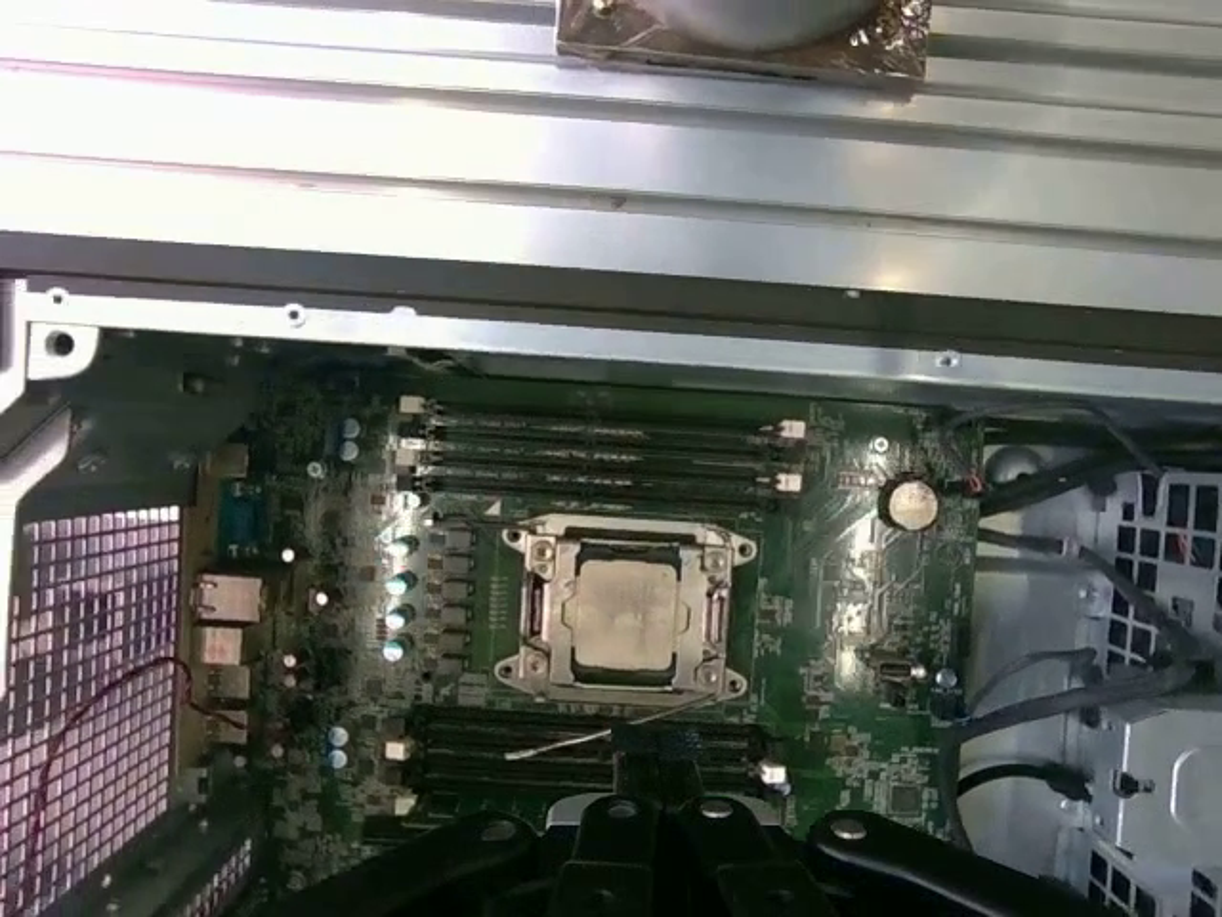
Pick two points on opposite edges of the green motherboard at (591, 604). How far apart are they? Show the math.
Physical size ≈ 29.4 cm
Edge pixels: (268, 633), (972, 571)
Size in pixels = √((972 − 268)² + (633 − 571)²) = 707 px
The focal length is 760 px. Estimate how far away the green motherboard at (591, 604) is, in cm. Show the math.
Depth = focal length × physical size / size in pixels = 760 × 29.4 / 707 = 31.6 cm
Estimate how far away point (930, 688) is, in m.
0.315
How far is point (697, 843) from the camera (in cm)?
10.4
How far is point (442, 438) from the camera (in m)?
0.307
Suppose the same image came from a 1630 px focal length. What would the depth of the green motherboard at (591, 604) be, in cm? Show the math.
Depth = focal length × physical size / size in pixels = 1630 × 29.4 / 707 = 67.8 cm
